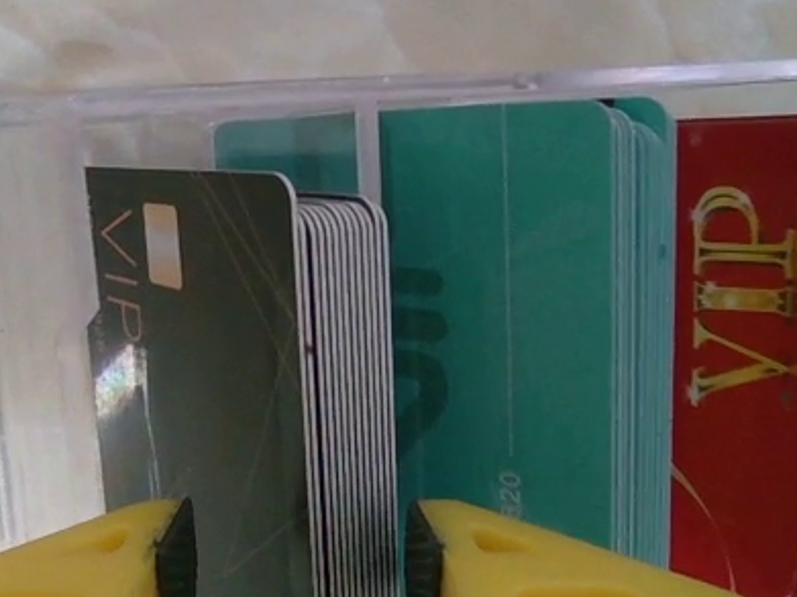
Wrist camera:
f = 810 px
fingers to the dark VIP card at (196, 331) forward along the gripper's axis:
0.013 meters
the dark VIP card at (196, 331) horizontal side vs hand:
Left
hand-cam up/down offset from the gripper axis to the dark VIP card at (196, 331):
Up 0.020 meters
